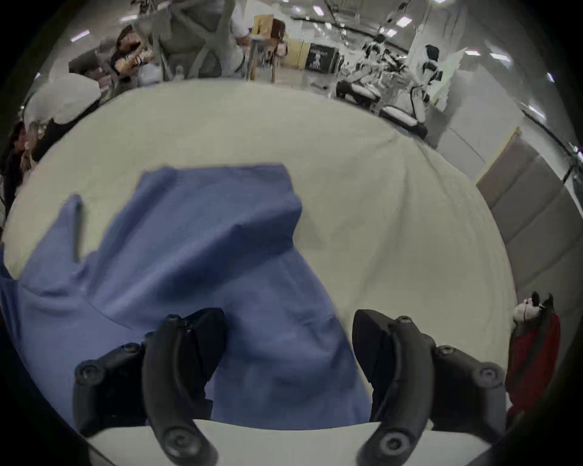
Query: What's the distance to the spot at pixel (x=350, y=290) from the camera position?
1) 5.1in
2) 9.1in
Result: 1
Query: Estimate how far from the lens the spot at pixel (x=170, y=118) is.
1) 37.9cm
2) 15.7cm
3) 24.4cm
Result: 3
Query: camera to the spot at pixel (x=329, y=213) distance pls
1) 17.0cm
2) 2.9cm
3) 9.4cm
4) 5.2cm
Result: 1
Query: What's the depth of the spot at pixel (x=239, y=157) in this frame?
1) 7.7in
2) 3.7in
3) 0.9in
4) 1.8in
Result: 1
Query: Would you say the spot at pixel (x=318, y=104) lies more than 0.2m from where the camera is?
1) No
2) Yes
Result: 2
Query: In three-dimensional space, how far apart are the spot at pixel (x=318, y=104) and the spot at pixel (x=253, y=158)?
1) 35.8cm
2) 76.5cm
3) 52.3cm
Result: 1
